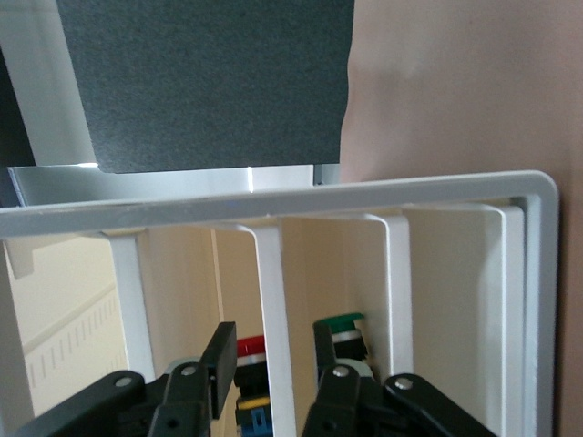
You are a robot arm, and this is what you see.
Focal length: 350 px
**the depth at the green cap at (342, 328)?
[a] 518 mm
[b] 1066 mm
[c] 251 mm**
c

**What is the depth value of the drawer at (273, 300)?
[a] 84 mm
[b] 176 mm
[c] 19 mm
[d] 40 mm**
b

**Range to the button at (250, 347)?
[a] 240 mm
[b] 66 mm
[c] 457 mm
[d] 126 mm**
a

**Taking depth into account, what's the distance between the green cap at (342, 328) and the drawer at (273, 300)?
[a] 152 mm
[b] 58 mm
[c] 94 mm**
c

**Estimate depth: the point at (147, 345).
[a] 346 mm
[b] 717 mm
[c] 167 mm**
c

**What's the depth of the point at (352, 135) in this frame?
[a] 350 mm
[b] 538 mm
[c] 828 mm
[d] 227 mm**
b

